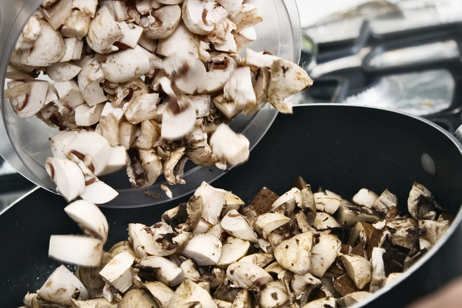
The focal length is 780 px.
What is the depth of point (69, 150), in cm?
43.6
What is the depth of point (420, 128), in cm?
45.6
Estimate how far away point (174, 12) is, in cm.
43.6
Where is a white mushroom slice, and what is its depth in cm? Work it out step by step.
Pixel: (76, 249)
Opposite edges: (49, 245), (102, 253)
Apparent size = √((102 - 49)² + (253 - 245)²) = 54 px
Physical size ≈ 2.9 cm
Distance from the camera = focal length × physical size / apparent size = 780 × 2.9 / 54 = 41.9 cm
